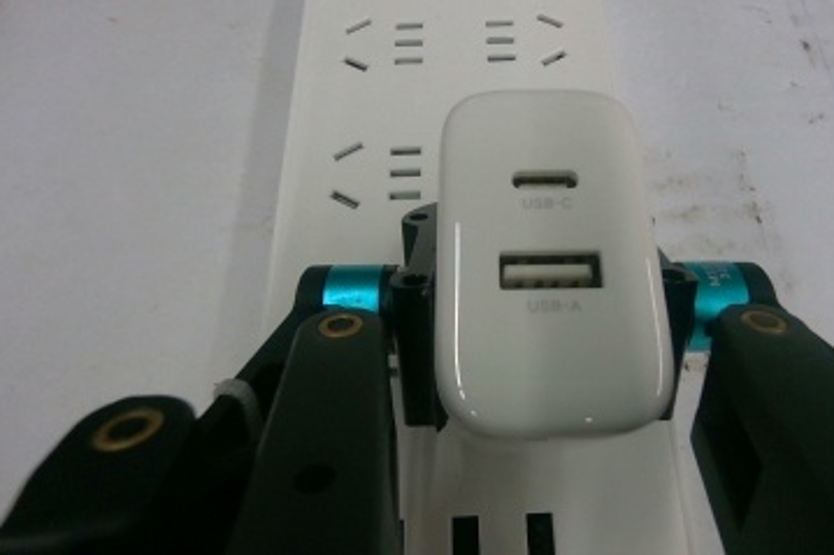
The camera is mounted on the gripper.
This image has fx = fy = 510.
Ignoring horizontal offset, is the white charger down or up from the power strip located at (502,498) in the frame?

up

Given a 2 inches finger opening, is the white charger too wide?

No.

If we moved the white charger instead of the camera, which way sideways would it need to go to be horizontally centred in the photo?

left

